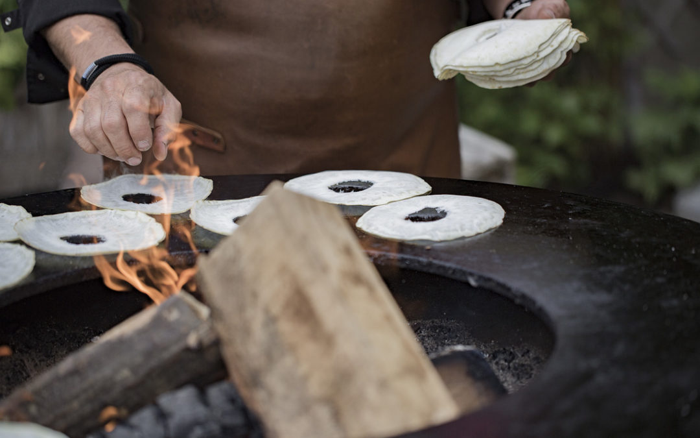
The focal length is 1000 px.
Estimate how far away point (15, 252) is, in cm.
96.8
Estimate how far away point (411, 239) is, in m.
0.995
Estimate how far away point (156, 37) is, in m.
1.307
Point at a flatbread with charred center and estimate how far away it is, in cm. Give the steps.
Pixel: (90, 232)
Edge pixels: (17, 232), (164, 230)
Apparent span = √((164 − 17)² + (232 − 230)²) = 147 px
Actual span ≈ 15.0 cm
Distance = focal length × actual span / apparent span = 1000 × 15.0 / 147 = 102.0 cm
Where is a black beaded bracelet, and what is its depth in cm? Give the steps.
Pixel: (109, 63)
Edge pixels: (80, 76), (142, 58)
Apparent span = √((142 − 80)² + (76 − 58)²) = 65 px
Actual span ≈ 7.1 cm
Distance = focal length × actual span / apparent span = 1000 × 7.1 / 65 = 109.2 cm
